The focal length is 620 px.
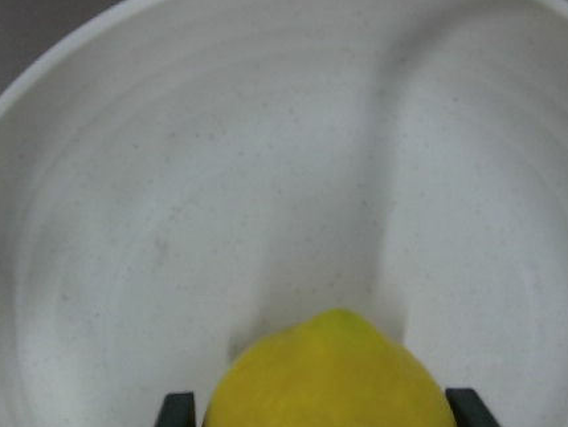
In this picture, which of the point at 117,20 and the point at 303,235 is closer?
the point at 117,20

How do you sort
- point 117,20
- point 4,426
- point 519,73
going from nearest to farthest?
point 117,20 < point 519,73 < point 4,426

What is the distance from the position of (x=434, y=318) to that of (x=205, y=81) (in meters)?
0.084

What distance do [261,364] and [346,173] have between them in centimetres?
4.9

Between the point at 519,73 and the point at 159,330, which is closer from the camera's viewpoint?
the point at 519,73

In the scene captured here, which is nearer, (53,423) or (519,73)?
(519,73)

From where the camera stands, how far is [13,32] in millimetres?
142

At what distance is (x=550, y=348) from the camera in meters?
0.165

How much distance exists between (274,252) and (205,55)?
0.168 ft

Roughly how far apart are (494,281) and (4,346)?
0.411 feet

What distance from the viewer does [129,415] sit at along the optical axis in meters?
0.166

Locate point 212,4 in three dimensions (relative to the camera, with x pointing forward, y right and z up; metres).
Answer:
(0.123, -0.014, 0.042)

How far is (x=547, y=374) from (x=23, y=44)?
15.8cm

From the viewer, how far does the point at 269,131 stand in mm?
146

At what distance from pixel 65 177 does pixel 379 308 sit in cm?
8.5

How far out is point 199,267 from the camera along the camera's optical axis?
6.11 inches

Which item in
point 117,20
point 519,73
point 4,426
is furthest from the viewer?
point 4,426

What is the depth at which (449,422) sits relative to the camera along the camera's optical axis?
0.132 metres

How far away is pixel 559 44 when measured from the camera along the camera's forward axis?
129mm

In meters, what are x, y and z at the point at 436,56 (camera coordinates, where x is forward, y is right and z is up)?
(0.138, 0.034, 0.035)

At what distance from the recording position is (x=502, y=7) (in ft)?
0.409

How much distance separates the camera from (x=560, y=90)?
13.7cm

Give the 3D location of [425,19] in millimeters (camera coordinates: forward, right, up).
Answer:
(131, 30, 41)
